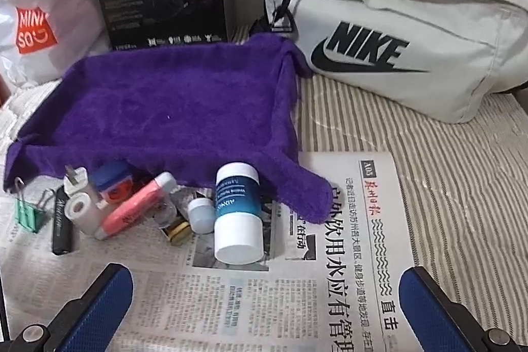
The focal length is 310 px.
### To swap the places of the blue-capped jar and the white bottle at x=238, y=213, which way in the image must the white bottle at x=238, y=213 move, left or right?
left

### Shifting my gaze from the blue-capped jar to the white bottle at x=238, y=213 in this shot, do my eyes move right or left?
right

